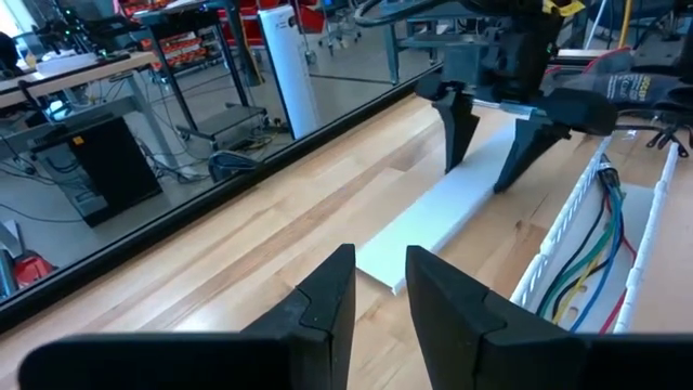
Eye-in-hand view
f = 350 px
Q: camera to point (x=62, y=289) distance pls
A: Its depth is about 0.33 metres.
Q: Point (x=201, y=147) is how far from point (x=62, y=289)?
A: ~3.18 metres
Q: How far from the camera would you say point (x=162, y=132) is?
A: It's roughly 2.95 metres from the lens.
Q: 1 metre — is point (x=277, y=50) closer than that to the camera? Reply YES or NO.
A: NO
